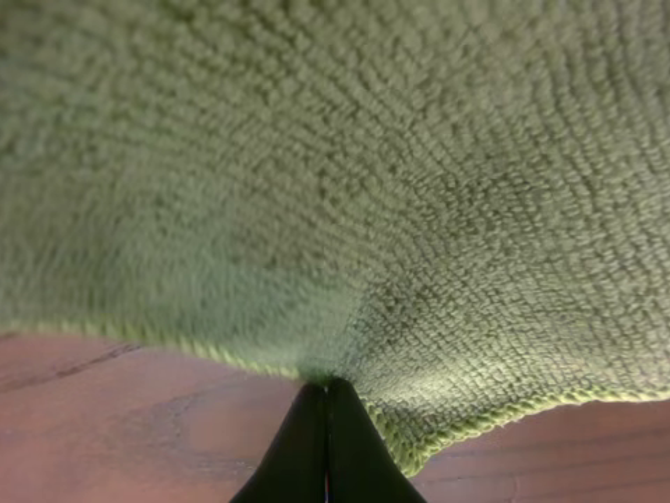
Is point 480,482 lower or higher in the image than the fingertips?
lower
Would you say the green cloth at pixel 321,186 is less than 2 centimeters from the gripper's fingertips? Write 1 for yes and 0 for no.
0
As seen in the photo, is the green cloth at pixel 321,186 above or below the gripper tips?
above
